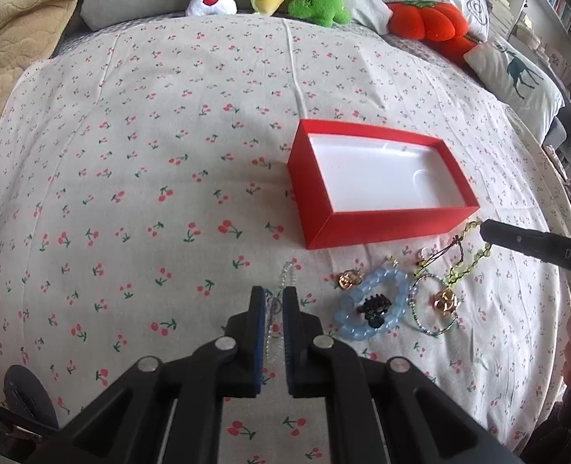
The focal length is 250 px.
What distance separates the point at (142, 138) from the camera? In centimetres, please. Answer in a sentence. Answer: The distance from the camera to the point at (142, 138) is 22.0 cm.
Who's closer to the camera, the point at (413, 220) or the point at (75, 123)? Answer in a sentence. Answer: Checking the point at (413, 220) against the point at (75, 123), the one with less depth is the point at (413, 220).
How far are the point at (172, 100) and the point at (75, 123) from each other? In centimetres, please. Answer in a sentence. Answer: The point at (172, 100) and the point at (75, 123) are 15.1 cm apart.
